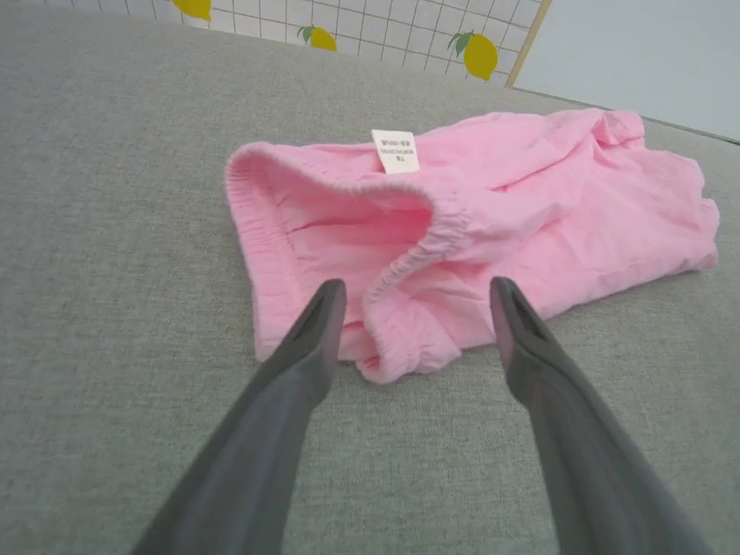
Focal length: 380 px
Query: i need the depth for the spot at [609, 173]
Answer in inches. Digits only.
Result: 10.1
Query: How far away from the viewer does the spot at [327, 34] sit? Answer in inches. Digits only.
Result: 29.7
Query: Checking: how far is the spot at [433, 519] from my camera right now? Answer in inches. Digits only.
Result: 5.2
